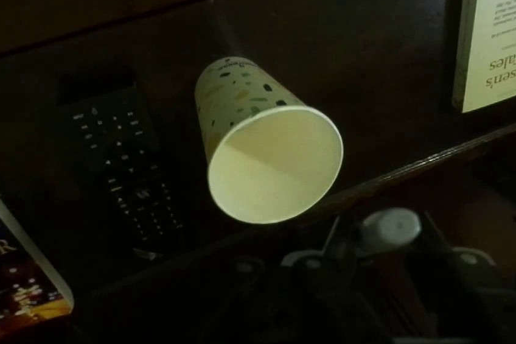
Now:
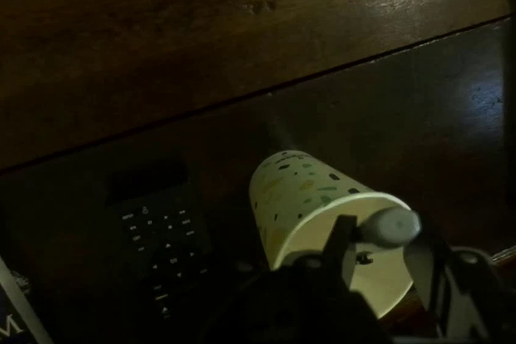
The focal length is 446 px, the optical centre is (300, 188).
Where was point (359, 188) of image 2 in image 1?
[288, 100]
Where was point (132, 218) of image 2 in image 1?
[83, 118]
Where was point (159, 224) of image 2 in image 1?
[109, 124]
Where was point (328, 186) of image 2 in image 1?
[260, 97]
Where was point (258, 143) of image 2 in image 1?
[202, 49]
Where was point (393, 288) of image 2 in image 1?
[317, 186]
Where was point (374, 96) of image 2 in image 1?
[316, 6]
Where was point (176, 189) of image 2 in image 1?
[123, 92]
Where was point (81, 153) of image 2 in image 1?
[28, 54]
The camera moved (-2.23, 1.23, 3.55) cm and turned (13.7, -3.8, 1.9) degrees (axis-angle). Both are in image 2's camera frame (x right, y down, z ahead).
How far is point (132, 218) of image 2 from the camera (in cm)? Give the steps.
In image 1: (83, 118)
Lens distortion: small
Corrected for the turn = (83, 118) rotated by (-13.7, 3.8, -1.9) degrees = (120, 232)
Shift in y = 232 - 218 = 14 px
Pixels from centre = 232 - 188 = 44 px
Depth = (focal length * move down - pixels from centre * move ahead) / shift = (446 * 1.23 - 44 * 3.55) / 14 = (548.58 - 156.2) / 14 = 392.38 / 14 = 28.0 cm
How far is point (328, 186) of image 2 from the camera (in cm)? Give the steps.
In image 1: (260, 97)
Lens distortion: small
Corrected for the turn = (260, 97) rotated by (-13.7, 3.8, -1.9) degrees = (289, 206)
Shift in x = 289 - 328 = -39 px
Pixels from centre = 289 - 300 = -11 px
Depth = (focal length * move right - pixels from centre * move ahead) / shift = (446 * (-2.23) - (-11) * 3.55) / (-39) = (-994.58 - (-39.05)) / (-39) = -955.53 / (-39) = 24.5 cm
